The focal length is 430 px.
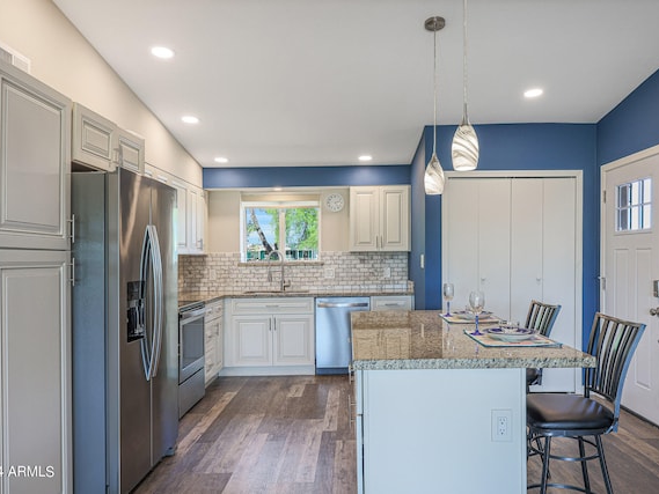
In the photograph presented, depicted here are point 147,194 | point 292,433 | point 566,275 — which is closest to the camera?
point 147,194

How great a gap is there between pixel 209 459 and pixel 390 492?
148 centimetres

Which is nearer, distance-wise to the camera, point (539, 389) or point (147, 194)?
point (147, 194)

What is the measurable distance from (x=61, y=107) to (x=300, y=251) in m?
3.52

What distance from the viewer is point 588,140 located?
3.95m

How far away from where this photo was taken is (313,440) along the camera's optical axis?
3.05 metres

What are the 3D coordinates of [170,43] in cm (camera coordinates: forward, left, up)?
(285, 104, 133)

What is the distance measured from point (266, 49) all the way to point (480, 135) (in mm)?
2116

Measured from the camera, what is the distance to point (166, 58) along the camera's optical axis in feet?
9.85

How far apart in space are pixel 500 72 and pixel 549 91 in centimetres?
56

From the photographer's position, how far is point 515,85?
3307 mm

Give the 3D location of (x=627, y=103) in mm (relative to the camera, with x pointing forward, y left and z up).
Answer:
(3514, -2481, 1197)

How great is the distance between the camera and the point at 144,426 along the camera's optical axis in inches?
98.0

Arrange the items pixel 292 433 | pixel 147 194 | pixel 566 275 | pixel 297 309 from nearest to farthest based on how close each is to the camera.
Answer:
1. pixel 147 194
2. pixel 292 433
3. pixel 566 275
4. pixel 297 309

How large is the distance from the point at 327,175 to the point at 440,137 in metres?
1.61

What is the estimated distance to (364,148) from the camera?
460cm

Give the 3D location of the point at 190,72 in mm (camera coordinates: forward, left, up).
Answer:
(3169, 1012, 1276)

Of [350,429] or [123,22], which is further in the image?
[350,429]

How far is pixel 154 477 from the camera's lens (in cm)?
260

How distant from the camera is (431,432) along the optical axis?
5.93ft

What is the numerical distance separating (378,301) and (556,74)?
267cm

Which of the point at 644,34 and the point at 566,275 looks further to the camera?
the point at 566,275

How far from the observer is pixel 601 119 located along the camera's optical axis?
387 cm
